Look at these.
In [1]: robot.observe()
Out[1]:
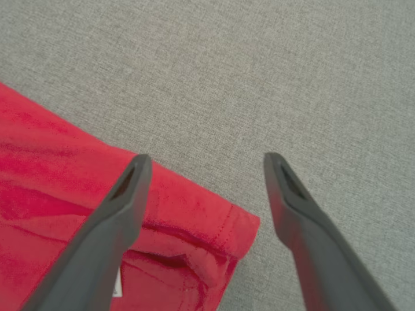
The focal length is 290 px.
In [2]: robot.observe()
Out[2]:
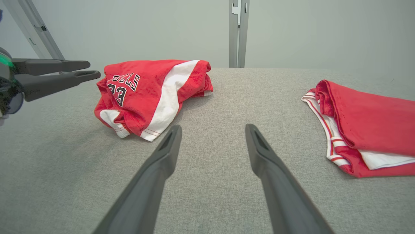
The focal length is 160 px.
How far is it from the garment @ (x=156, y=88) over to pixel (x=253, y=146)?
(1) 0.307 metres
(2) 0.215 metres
2
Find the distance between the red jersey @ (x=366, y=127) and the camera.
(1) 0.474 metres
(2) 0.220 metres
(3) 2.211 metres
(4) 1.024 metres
2
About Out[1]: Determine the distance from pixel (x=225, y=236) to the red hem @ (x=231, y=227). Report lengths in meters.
0.006 metres.
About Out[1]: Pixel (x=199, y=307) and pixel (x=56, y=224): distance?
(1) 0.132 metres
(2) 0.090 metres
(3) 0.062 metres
2
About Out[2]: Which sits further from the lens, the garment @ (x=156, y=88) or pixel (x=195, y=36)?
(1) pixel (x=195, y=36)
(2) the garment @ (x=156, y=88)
1
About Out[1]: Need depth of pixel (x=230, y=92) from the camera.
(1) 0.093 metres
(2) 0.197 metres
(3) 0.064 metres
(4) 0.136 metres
2
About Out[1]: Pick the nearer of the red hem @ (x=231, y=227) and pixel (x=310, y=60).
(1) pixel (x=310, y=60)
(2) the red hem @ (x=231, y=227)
2
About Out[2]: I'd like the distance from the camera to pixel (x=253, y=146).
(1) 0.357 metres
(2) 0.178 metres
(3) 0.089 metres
3
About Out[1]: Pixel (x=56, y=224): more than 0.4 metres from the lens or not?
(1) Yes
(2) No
2
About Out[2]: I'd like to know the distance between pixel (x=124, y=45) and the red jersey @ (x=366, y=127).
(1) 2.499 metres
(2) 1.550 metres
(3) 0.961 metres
3
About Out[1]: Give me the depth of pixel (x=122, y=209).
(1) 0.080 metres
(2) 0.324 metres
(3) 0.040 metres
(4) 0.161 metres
1
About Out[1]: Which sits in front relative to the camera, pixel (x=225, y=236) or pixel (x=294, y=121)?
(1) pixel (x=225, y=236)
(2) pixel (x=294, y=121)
1
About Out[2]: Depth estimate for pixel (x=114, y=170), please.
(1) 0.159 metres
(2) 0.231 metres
2
